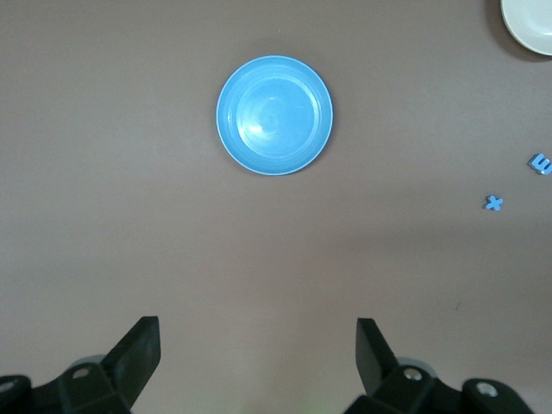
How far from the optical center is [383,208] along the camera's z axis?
611mm

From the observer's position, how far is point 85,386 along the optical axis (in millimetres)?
98

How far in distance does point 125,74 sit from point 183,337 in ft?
1.678

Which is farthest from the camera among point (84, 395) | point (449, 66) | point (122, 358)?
point (449, 66)

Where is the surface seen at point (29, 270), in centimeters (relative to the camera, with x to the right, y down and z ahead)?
(-49.6, 11.9, 66.0)

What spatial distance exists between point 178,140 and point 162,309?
0.332 metres

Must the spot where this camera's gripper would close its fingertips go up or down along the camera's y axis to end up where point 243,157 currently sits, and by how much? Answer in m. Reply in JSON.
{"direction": "up", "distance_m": 0.157}

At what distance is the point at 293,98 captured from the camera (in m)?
0.581

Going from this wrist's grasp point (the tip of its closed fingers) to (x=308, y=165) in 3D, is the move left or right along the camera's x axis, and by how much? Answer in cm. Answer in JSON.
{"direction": "right", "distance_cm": 6.4}

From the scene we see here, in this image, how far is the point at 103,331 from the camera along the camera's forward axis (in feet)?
2.212

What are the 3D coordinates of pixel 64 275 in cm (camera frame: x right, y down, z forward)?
(-42.6, 12.9, 65.8)

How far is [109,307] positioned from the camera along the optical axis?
0.665 meters

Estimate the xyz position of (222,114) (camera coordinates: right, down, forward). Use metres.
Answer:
(-0.097, -0.167, 0.579)

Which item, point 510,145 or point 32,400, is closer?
point 32,400

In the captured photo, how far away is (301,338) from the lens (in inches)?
25.89

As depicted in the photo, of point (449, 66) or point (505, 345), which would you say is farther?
point (505, 345)

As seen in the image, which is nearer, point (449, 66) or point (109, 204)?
point (449, 66)

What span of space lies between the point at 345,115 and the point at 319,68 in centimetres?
9.2

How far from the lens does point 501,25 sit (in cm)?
55.7

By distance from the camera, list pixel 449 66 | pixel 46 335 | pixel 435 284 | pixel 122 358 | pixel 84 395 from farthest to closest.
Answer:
pixel 46 335 > pixel 435 284 > pixel 449 66 > pixel 122 358 > pixel 84 395

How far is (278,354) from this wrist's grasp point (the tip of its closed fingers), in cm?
55.0

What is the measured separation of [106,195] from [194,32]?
338mm

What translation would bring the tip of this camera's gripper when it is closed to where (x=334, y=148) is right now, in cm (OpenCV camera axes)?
(10.9, -17.3, 43.4)

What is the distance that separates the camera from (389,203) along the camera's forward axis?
609 millimetres

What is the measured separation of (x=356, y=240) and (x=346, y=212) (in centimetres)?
5.6

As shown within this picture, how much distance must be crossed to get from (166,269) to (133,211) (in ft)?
0.417

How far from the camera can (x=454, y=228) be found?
2.006ft
